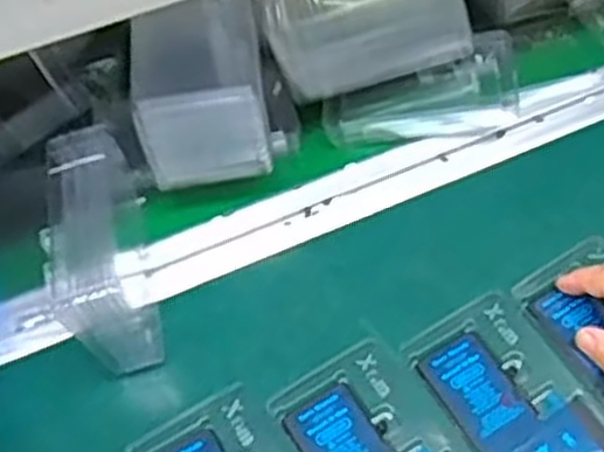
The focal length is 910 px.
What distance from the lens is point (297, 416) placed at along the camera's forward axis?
0.498m

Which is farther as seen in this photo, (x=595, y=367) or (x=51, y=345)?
(x=51, y=345)

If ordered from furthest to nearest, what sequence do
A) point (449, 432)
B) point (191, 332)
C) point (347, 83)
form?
point (347, 83) > point (191, 332) > point (449, 432)

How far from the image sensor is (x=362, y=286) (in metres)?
0.545

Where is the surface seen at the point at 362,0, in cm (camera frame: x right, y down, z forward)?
(3.9, -14.7, 58.5)

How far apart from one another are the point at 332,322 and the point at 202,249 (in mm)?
100

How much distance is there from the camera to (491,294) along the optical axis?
1.715 feet

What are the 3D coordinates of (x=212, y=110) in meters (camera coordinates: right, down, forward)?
(-0.052, -0.068, 0.541)

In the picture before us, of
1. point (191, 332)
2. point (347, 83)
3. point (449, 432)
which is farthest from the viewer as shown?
point (347, 83)

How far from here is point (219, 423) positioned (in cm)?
50.2

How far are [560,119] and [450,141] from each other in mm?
81

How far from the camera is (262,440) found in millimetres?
492

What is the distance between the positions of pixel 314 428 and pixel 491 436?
0.094m

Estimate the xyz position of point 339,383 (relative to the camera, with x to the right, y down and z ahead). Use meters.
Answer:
(0.021, 0.087, 0.506)

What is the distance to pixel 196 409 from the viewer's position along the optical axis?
1.672ft

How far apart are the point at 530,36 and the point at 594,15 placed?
52 millimetres

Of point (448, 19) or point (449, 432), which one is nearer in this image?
point (449, 432)

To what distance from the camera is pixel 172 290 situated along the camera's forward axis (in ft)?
1.831

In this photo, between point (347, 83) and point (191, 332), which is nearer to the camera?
point (191, 332)

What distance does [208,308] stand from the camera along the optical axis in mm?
555

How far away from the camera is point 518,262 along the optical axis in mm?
544

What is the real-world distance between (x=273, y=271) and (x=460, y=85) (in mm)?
185

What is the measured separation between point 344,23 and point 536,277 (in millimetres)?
207
